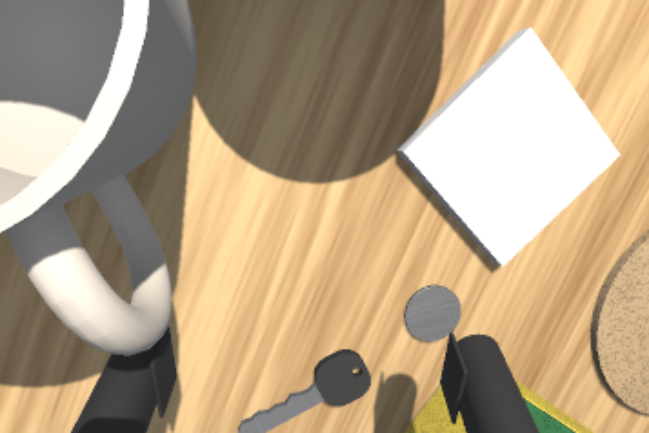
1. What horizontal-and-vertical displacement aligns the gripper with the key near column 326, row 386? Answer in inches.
Jog 0.2 inches to the right and 1.8 inches down.
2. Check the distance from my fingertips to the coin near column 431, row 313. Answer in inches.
approx 2.7 inches
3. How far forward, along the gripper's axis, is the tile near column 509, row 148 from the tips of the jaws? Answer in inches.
The tile near column 509, row 148: 2.5 inches.
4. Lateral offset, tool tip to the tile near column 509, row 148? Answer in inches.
About 2.7 inches to the right, I think.
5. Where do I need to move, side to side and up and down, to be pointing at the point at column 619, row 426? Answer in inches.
5.3 inches to the right and 3.3 inches down in the gripper's own frame.
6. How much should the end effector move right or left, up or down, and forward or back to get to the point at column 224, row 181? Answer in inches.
Should be 1.1 inches to the left, 1.1 inches up and 2.0 inches forward.
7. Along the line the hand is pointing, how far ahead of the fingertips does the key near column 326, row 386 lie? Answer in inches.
1.3 inches more.
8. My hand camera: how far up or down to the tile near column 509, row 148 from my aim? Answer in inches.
1.4 inches up in the wrist view.
